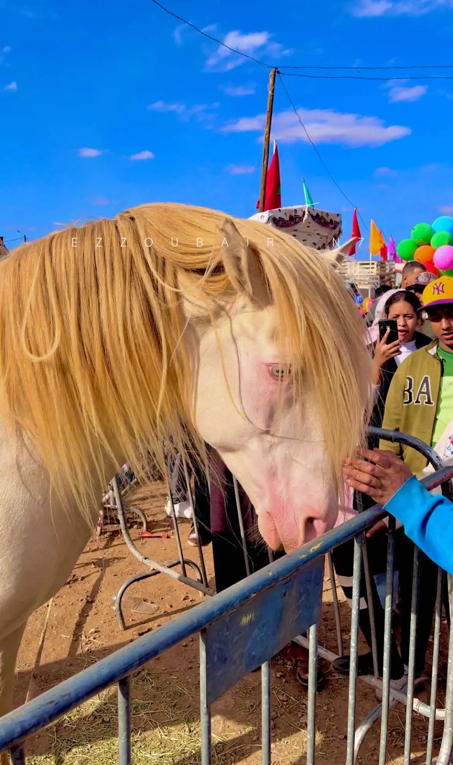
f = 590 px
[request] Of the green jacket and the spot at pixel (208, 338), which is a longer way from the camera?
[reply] The green jacket is the farther one.
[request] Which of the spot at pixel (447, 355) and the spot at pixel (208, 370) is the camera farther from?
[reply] It's the spot at pixel (447, 355).
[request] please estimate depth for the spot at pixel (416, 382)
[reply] The depth is 223cm.
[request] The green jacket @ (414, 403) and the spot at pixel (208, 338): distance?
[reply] Looks like 114cm.
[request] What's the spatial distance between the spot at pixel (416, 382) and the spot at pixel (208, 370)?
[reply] I'd say 113cm.
